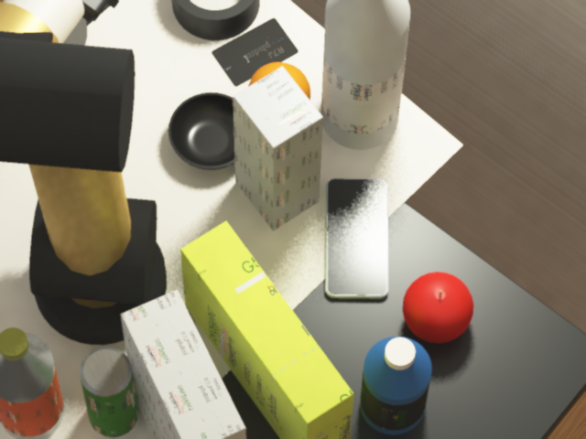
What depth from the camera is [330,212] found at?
2.54 m

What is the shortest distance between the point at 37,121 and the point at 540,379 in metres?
0.72

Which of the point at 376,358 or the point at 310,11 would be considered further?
the point at 310,11

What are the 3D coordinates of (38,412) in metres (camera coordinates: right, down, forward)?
(-0.260, 0.198, 2.368)

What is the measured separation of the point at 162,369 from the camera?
7.320ft

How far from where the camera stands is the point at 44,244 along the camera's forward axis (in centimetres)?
236.9

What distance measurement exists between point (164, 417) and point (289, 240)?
346mm

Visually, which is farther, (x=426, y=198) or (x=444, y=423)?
(x=426, y=198)

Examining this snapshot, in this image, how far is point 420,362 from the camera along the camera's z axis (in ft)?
7.70

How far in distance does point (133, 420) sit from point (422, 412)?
0.30 metres

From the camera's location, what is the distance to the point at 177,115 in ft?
8.44

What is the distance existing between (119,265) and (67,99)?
1.278ft

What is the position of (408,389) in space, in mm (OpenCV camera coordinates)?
(117, 172, 2342)

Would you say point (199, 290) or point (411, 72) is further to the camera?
point (411, 72)

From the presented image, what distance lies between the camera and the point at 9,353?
2.27 metres

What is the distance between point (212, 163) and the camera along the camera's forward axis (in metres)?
2.57

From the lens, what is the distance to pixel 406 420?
2408 mm
